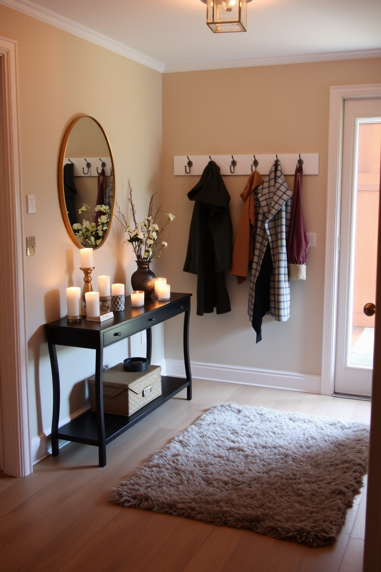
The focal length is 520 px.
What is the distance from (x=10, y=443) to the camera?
8.74ft

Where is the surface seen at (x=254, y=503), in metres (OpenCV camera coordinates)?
(0.29, 0.99, 2.38)

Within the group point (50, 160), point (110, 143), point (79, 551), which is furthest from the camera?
point (110, 143)

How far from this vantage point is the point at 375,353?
1.57 meters

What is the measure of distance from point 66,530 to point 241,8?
7.82 feet

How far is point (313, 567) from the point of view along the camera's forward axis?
6.63 ft

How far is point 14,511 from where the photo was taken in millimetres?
2369

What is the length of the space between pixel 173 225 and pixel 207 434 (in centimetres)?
170

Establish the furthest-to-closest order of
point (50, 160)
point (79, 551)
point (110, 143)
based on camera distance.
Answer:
1. point (110, 143)
2. point (50, 160)
3. point (79, 551)

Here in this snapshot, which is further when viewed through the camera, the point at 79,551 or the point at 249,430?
the point at 249,430

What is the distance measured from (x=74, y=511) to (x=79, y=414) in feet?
2.75

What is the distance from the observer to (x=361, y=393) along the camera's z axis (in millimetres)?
3799

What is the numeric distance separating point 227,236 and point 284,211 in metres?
0.46

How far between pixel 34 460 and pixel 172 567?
1.12 metres

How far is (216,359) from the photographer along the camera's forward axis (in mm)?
4133

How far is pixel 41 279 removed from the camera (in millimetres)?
2789

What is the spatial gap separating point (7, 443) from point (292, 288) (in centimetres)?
219

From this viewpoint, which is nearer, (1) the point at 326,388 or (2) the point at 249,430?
(2) the point at 249,430

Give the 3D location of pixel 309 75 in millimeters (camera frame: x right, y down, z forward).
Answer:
(823, -1449, 3594)

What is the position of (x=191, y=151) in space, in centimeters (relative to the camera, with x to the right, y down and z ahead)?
(1, -102, 397)

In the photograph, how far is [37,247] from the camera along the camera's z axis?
9.00ft

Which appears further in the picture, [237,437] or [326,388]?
[326,388]

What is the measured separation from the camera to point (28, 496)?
2492mm
